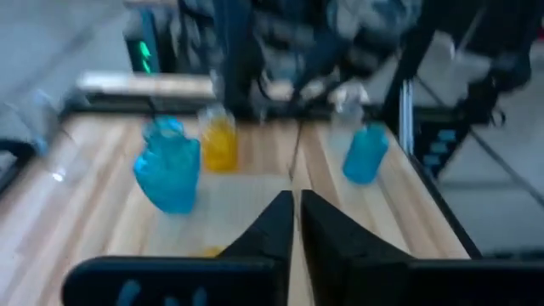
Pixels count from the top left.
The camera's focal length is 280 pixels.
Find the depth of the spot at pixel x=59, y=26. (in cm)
316.4

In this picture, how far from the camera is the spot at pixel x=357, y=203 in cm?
48.7

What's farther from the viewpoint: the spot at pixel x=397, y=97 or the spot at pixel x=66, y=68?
spot at pixel x=66, y=68

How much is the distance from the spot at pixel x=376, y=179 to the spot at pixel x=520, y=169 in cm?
210.2

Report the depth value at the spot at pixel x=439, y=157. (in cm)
75.5

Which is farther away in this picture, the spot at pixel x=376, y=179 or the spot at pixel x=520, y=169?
spot at pixel x=520, y=169

